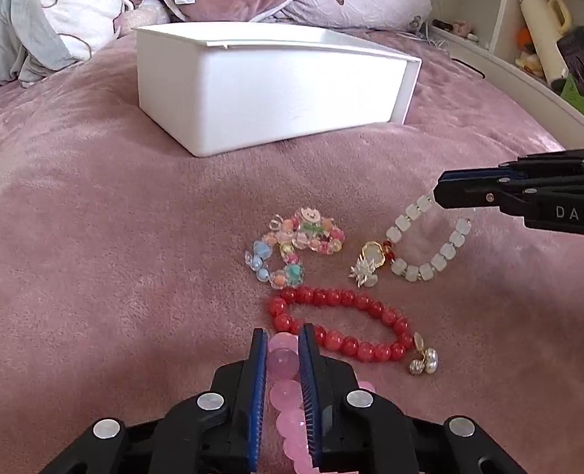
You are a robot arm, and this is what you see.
Question: Report the depth value at the surface at [436, 247]. [mm]
Answer: 233

Question: Which sits closer to the camera, the surface at [523, 151] or the surface at [5, 173], in this frame?
Answer: surface at [5, 173]

Question: Using depth, how far is the surface at [5, 173] from the surface at [293, 309] in mm?
Answer: 242

Question: Compare the depth of the surface at [318, 248] and the surface at [132, 283]. Which is farther?
Answer: surface at [318, 248]

